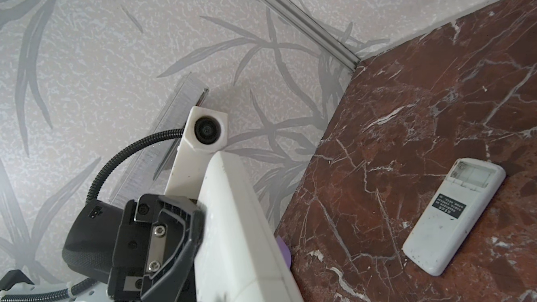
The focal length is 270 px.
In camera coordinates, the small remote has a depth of 31.3 centimetres.
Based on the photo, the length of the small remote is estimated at 13.4 centimetres.
